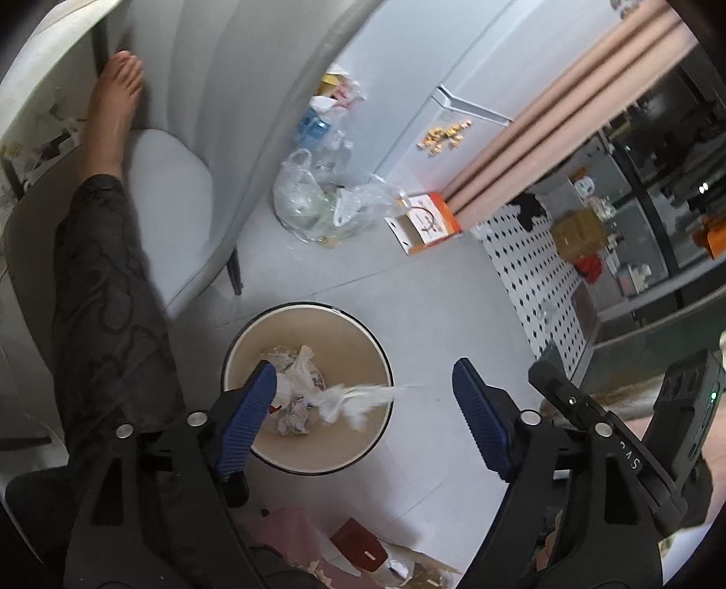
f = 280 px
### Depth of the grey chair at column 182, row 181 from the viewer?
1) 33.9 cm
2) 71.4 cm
1)

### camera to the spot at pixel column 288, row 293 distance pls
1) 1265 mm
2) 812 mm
2)

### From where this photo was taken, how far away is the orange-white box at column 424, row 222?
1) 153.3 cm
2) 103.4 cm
2)

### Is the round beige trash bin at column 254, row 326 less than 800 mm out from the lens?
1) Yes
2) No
1)

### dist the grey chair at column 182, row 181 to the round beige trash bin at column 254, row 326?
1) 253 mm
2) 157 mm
1)

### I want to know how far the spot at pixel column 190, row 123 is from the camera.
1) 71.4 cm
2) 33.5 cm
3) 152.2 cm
2)

